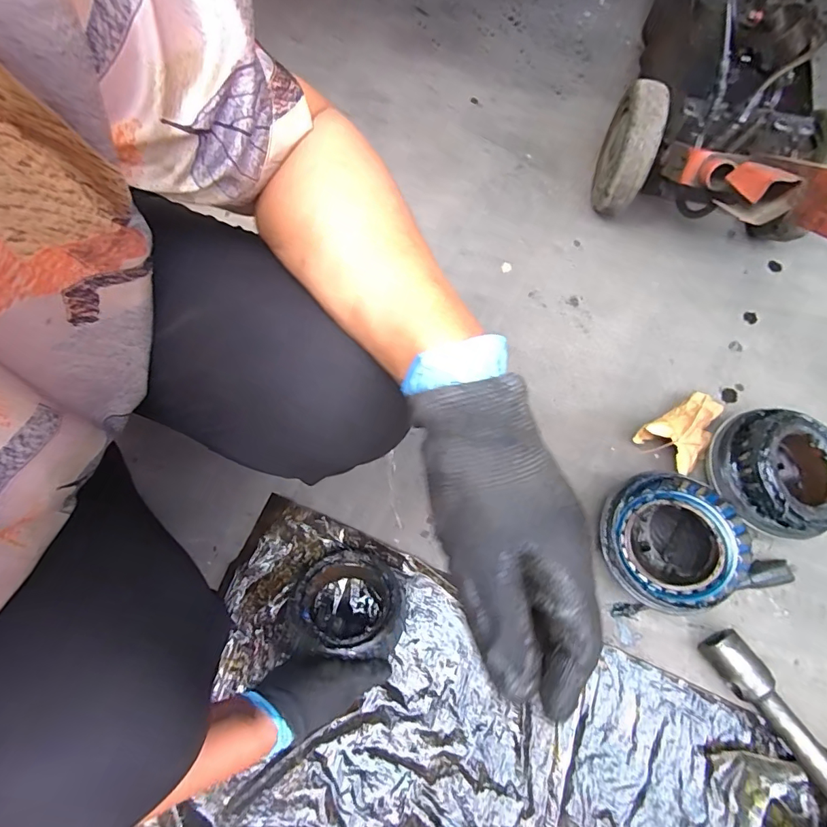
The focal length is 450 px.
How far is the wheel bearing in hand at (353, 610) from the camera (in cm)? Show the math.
Edge pixels: (286, 605), (406, 605)
Real size: about 14.3 cm
Apparent size = 406 - 286 = 120 px
Distance from the camera = focal length * real size / apparent size = 450 * 14.3 / 120 = 53.6 cm
